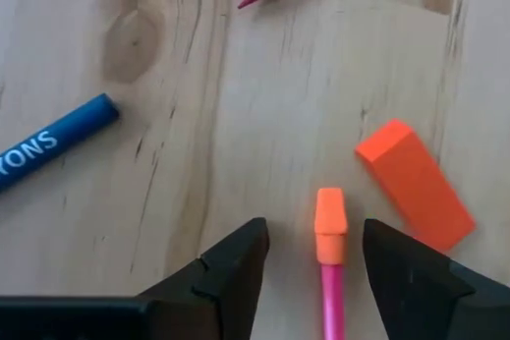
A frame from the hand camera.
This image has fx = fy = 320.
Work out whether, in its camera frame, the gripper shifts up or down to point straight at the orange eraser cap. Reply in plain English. Up, as the camera sees it.
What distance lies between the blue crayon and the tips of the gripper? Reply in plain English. 84 millimeters from the fingertips.
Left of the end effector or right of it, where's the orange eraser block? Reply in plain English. Hmm, right.
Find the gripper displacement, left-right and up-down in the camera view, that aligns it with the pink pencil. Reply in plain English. Move 2 millimeters to the right and 5 millimeters down.
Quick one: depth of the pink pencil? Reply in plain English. Maybe 88 millimeters.
